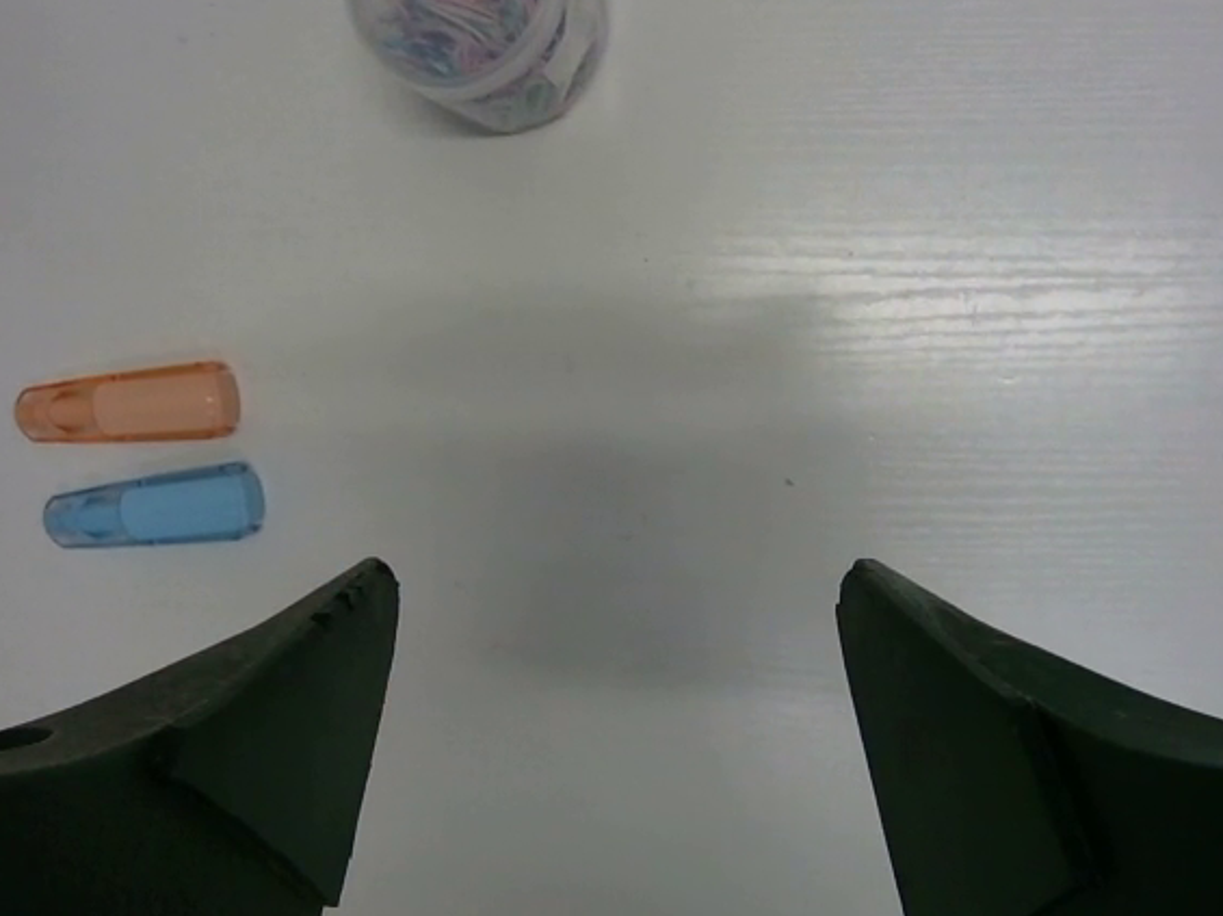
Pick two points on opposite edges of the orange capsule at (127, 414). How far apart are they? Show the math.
True size ≈ 2.3 cm
Edge pixels: (125, 374), (129, 441)
Apparent size = √((129 − 125)² + (441 − 374)²) = 67 px
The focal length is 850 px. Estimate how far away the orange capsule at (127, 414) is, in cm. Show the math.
Depth = focal length × true size ÷ apparent size = 850 × 2.3 ÷ 67 = 29.2 cm
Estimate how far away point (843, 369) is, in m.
0.262
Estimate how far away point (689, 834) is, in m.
0.290
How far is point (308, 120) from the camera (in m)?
0.280
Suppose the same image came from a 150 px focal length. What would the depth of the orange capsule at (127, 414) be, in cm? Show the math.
Depth = focal length × true size ÷ apparent size = 150 × 2.3 ÷ 67 = 5.1 cm
